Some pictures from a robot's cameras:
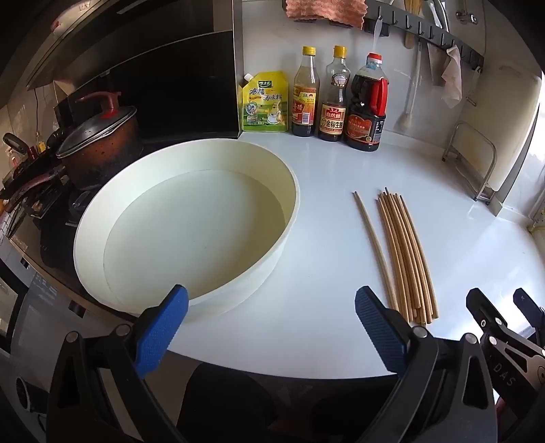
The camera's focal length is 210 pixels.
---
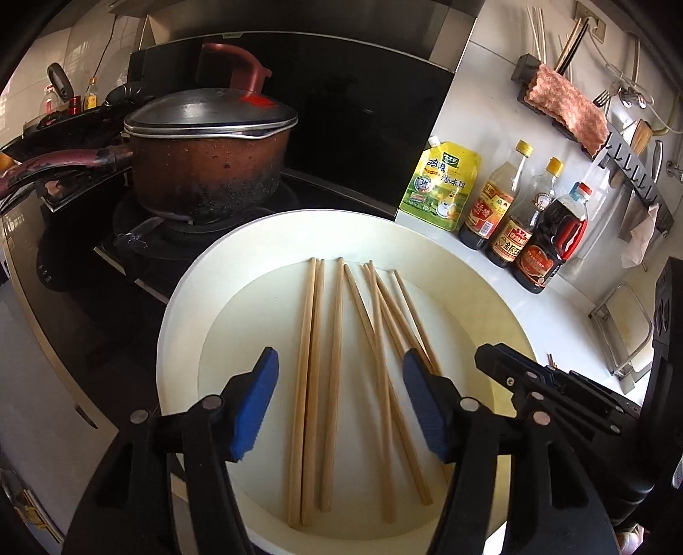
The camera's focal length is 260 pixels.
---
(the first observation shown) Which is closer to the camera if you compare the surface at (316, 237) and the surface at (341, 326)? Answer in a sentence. Comparing the surface at (316, 237) with the surface at (341, 326), the nearer to the camera is the surface at (341, 326).
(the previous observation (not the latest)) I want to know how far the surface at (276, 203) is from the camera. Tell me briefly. The depth at the surface at (276, 203) is 28.7 centimetres.
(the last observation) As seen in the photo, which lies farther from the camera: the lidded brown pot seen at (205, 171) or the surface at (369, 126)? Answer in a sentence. When the lidded brown pot seen at (205, 171) and the surface at (369, 126) are compared by camera distance, the farther is the surface at (369, 126).
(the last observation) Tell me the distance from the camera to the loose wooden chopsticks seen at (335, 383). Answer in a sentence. The loose wooden chopsticks seen at (335, 383) lie at roughly 18.1 centimetres from the camera.
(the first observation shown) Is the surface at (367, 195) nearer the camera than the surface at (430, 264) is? No
